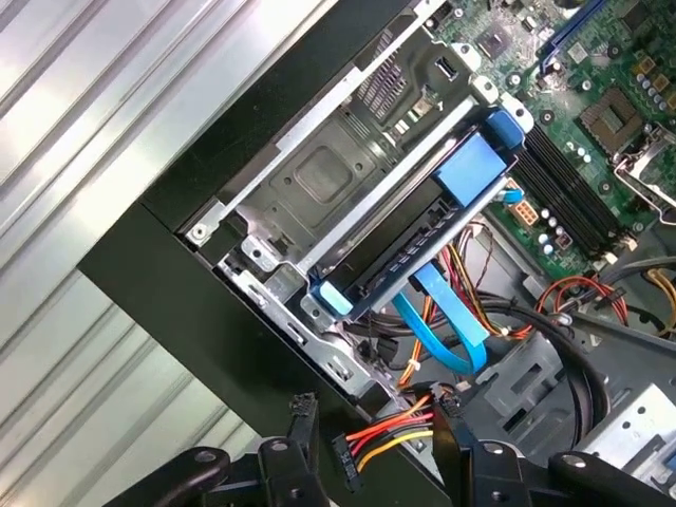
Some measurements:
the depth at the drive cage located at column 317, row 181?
Roughly 33.4 centimetres.
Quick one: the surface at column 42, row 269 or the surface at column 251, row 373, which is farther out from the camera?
The surface at column 42, row 269.
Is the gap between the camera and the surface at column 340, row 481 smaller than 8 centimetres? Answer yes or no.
No.
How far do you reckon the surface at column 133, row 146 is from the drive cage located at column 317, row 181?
Roughly 14.5 centimetres.
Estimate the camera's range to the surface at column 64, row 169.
Roughly 31.8 centimetres.
